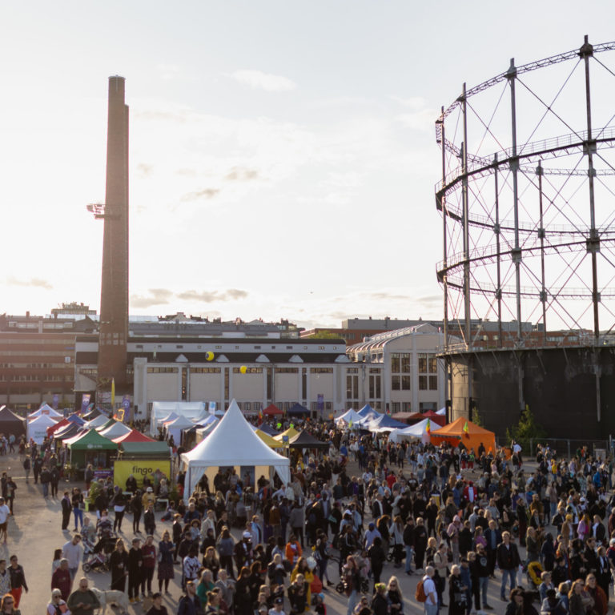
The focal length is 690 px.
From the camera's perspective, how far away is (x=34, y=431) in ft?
144

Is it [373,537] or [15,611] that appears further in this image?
[373,537]

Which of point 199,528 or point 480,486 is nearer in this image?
point 199,528

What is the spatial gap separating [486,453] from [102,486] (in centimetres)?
1948

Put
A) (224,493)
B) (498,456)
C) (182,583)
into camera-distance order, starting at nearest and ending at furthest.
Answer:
(182,583) < (224,493) < (498,456)

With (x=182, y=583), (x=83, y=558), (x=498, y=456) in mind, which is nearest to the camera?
(x=182, y=583)

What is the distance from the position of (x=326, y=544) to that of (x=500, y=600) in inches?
158

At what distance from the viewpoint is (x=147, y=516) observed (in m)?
18.8

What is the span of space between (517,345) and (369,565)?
3220 cm

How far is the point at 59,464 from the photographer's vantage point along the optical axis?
33.4 m

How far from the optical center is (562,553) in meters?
13.8

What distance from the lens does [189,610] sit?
11227 mm

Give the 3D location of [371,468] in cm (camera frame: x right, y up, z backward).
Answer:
(297, -748, -3231)

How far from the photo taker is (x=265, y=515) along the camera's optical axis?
1956cm

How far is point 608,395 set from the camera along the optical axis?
133ft

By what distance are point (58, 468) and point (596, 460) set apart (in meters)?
25.5

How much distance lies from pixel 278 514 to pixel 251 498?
17.6ft

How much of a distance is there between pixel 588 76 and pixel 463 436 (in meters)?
24.1

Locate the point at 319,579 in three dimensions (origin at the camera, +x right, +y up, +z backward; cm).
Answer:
(25, -584, -1491)

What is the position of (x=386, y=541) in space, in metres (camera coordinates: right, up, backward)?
(2.01, -5.98, -17.70)

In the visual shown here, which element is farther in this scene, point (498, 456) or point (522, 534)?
point (498, 456)

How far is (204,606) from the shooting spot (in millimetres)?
12172

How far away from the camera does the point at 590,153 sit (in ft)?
141
